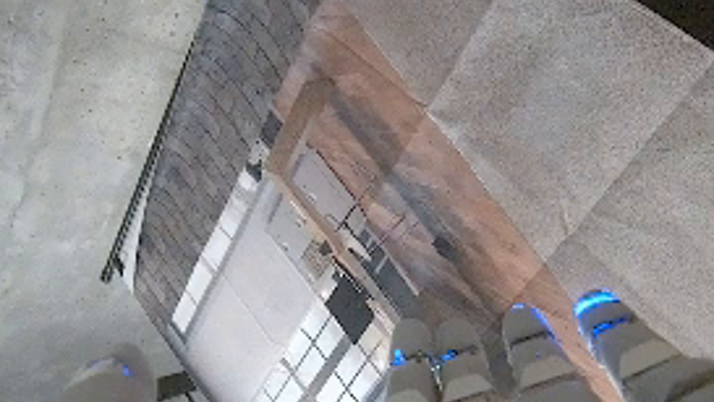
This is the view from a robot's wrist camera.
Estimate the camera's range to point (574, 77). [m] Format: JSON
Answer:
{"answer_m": 0.650}
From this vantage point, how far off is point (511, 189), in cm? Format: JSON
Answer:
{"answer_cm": 68.3}
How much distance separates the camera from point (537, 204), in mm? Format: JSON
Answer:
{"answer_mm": 664}
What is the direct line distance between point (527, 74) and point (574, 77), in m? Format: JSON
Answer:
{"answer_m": 0.050}
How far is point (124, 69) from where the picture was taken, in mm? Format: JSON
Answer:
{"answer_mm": 1120}
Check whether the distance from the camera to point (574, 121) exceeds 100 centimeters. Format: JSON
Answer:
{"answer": false}
